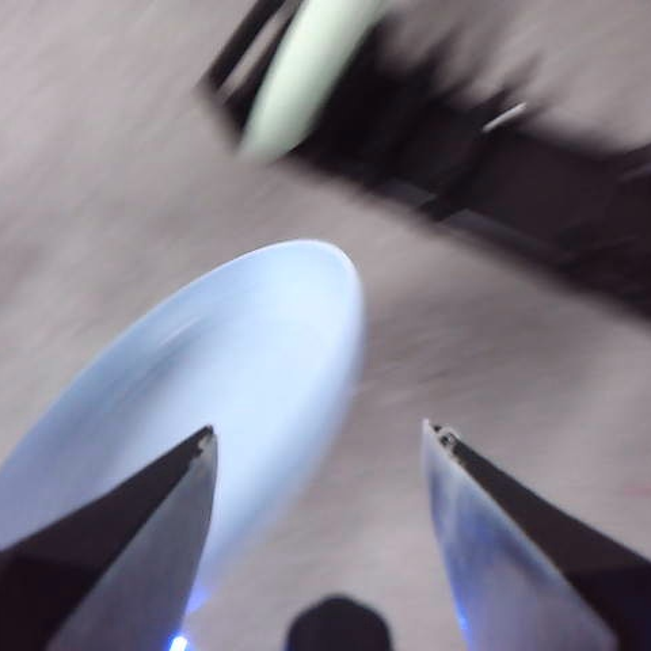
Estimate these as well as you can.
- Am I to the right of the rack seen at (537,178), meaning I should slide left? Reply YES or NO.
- NO
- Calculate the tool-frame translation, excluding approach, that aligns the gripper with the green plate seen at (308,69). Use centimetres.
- Move 1.3 cm to the left and 8.2 cm up.
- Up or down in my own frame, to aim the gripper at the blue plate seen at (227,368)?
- To aim directly at the blue plate seen at (227,368), the end effector must shift, in its own frame, down.
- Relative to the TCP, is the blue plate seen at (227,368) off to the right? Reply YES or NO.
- NO
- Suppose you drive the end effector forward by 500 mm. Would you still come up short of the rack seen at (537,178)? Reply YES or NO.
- NO
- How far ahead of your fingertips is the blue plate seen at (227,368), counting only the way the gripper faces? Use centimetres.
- 22.0 cm more.
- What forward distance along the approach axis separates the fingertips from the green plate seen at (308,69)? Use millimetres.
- The green plate seen at (308,69): 293 mm.
